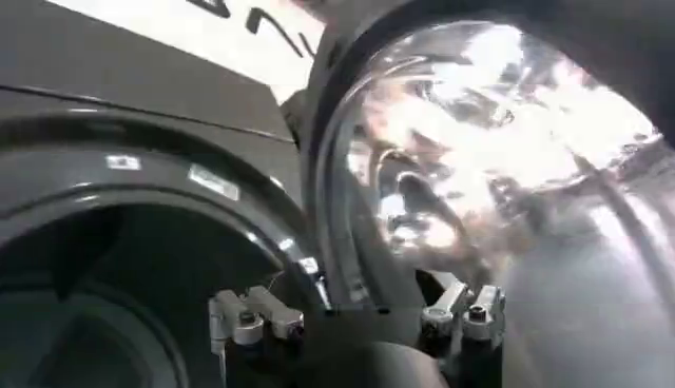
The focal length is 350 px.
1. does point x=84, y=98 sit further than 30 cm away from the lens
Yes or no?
yes
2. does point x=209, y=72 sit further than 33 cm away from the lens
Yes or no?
yes
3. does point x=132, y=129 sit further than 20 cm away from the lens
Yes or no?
yes
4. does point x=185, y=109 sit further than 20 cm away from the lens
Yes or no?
yes
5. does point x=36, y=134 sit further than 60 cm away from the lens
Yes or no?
no
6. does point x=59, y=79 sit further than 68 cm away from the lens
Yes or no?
no
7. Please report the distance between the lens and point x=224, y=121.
Somewhere near 53.7 cm.
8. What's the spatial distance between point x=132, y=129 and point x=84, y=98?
It comes to 5.5 cm.
